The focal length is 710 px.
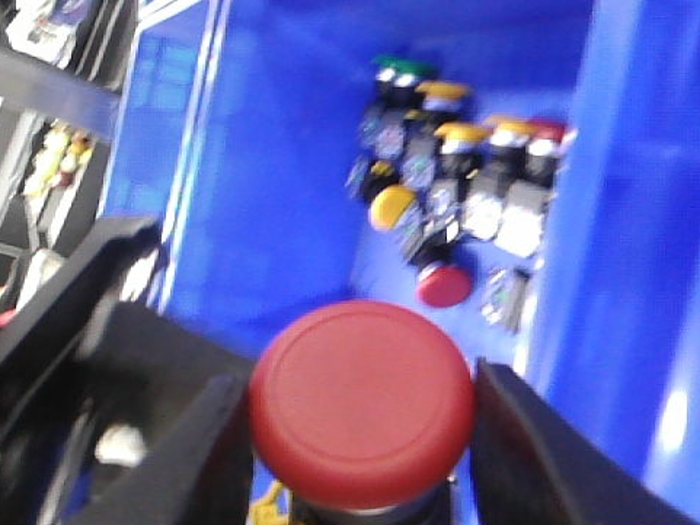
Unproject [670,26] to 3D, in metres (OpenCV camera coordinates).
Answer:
(0.086, -0.064, 0.192)

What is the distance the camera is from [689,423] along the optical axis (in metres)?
0.163

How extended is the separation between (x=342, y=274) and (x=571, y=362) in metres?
0.424

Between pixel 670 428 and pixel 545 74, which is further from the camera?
pixel 545 74

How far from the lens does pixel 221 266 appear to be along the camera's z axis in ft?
1.948

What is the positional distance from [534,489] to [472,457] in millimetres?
32

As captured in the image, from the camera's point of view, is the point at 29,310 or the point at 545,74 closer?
the point at 29,310

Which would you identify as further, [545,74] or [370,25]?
[370,25]

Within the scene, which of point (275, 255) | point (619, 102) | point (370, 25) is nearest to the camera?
point (619, 102)

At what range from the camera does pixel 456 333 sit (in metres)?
0.491

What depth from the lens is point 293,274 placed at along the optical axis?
0.612 metres

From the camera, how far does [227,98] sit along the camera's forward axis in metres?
0.562

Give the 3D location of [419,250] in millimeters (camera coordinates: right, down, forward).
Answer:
(48, -8, 494)

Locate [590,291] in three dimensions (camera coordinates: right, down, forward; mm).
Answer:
(68, 8, 203)

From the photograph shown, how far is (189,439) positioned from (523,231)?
0.333 m

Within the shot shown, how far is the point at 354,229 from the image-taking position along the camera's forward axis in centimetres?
62.1

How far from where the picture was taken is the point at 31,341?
0.581ft

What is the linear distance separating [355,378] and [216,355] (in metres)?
0.087

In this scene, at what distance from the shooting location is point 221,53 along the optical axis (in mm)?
546

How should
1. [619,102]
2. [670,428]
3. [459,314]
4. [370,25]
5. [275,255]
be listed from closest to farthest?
1. [670,428]
2. [619,102]
3. [459,314]
4. [370,25]
5. [275,255]

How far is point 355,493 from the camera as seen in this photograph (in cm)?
10.1

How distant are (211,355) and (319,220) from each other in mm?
425

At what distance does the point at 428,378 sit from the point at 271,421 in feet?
0.080
